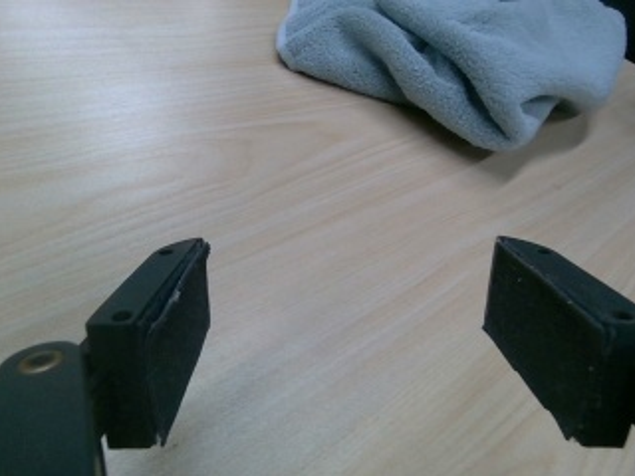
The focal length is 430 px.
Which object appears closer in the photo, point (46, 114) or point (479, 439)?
point (479, 439)

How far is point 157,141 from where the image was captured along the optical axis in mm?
205

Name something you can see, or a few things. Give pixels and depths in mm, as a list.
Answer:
- towel (473,58): 243 mm

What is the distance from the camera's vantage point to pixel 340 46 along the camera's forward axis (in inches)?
10.88

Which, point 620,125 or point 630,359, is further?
point 620,125

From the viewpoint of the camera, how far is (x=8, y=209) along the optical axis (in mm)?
159

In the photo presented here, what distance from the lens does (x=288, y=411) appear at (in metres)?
0.14

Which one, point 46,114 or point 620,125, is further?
point 620,125

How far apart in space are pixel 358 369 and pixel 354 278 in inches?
1.62

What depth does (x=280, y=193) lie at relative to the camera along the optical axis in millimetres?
206

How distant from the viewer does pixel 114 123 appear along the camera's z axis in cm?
20.5

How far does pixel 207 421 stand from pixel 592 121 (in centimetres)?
39.3

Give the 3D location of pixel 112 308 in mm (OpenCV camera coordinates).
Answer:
(-33, 11, 69)

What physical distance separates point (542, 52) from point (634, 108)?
223 millimetres

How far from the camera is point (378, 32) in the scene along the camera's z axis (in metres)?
0.26

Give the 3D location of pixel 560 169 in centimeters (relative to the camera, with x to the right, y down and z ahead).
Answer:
(16.8, -4.7, 30.0)

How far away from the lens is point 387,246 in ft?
0.67

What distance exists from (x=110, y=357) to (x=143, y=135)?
16.4cm
